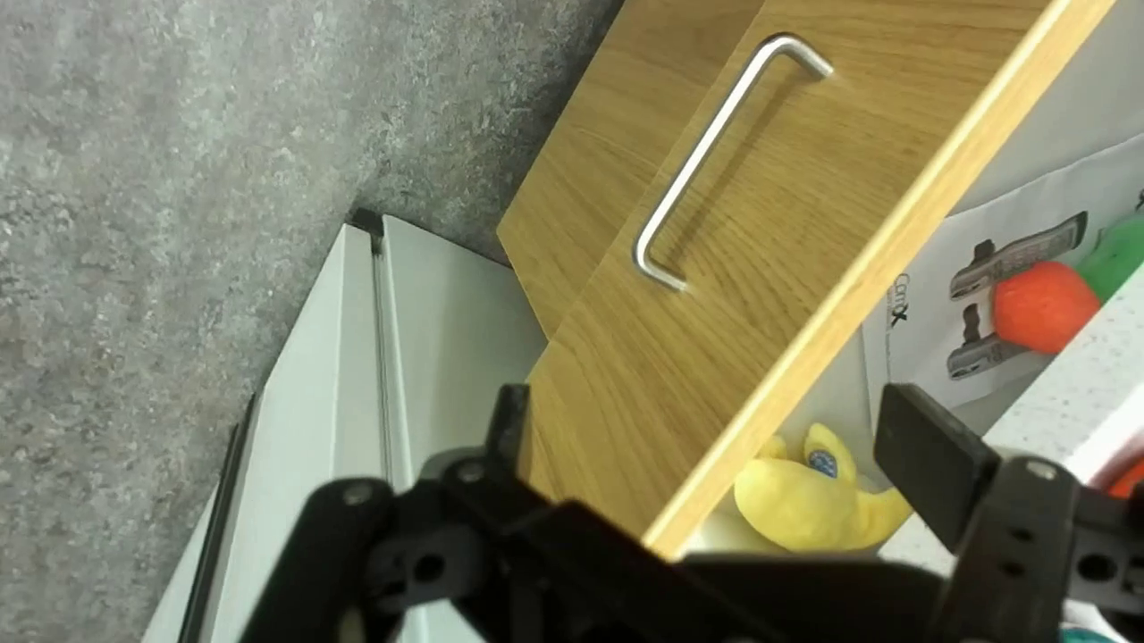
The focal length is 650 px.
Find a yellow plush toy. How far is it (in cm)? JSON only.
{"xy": [804, 504], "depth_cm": 37.4}
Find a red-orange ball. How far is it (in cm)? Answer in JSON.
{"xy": [1046, 306], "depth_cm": 36.4}
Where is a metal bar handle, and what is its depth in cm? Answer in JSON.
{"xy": [695, 160], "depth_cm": 26.6}
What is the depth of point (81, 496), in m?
1.123
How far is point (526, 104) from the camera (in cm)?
101.8
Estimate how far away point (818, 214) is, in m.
0.230
